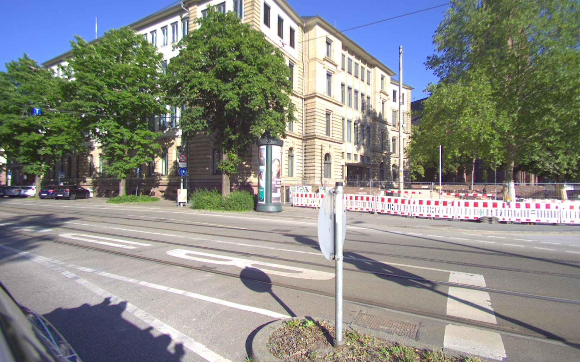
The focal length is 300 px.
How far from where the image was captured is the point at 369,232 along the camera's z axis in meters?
10.4

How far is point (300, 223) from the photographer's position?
13.6 meters

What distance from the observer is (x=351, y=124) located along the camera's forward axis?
3979cm

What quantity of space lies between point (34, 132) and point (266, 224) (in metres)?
35.5

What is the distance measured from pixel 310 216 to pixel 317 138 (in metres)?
17.1

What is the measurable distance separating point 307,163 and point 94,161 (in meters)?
27.4

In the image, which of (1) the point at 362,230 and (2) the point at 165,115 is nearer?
(1) the point at 362,230

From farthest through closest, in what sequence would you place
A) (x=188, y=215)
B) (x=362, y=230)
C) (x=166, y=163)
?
(x=166, y=163)
(x=188, y=215)
(x=362, y=230)

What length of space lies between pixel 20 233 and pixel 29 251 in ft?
12.4

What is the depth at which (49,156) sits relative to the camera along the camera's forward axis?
37.1 meters

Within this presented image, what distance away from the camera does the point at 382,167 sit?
46605 millimetres

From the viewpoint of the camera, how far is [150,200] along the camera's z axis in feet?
90.2

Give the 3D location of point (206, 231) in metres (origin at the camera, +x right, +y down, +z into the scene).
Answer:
(-2.70, 1.73, 10.32)

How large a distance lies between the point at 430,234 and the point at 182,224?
30.6ft

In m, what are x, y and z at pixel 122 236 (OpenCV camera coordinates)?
(-4.95, 1.66, 9.14)

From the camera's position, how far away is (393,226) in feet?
41.5

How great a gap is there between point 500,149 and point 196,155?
87.2 ft

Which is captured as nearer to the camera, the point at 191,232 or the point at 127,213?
the point at 191,232

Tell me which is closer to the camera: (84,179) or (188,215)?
(188,215)

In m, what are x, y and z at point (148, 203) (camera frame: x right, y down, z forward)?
(-12.28, 2.02, 27.03)

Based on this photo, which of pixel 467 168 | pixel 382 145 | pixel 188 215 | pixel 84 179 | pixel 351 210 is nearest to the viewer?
pixel 188 215

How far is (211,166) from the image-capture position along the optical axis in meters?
28.2

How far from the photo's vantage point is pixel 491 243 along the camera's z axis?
8.38 meters
